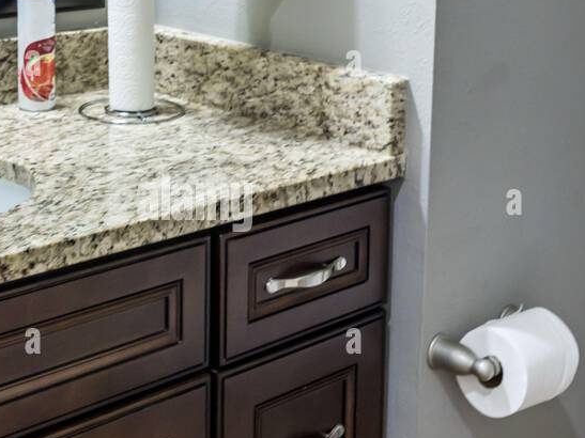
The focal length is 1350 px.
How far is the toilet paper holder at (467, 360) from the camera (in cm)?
167.5
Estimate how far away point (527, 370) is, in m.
1.694
